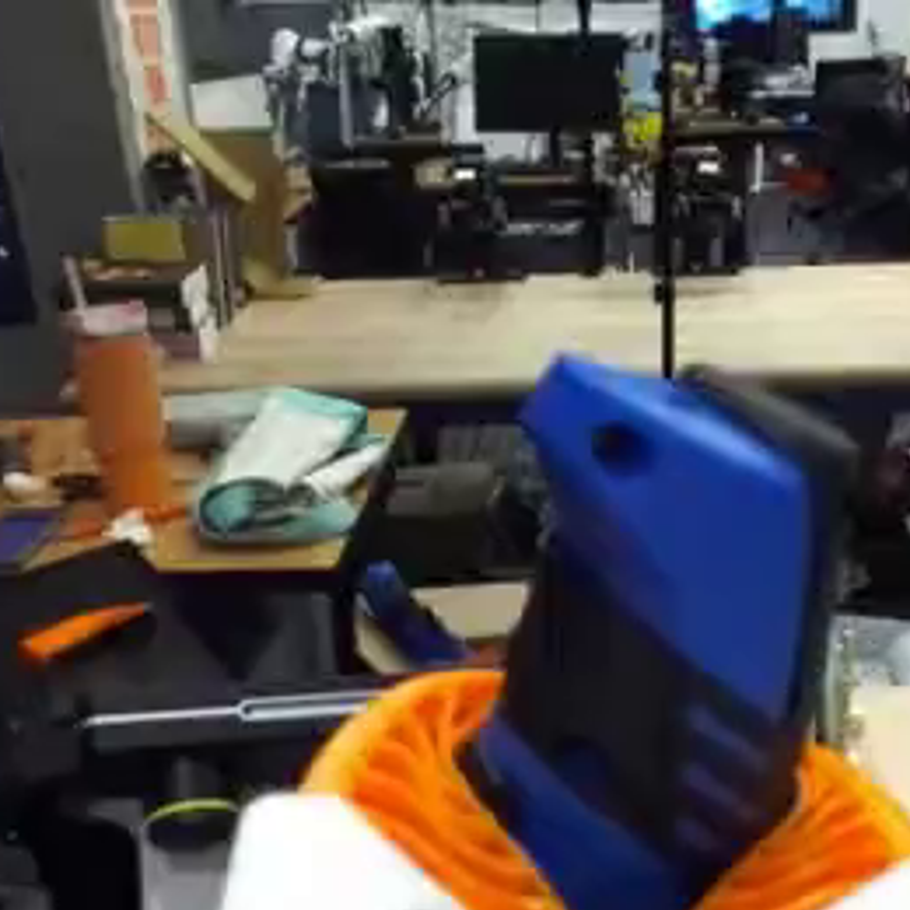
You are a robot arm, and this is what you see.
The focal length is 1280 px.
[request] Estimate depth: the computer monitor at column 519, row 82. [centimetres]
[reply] That's 500.7 cm.
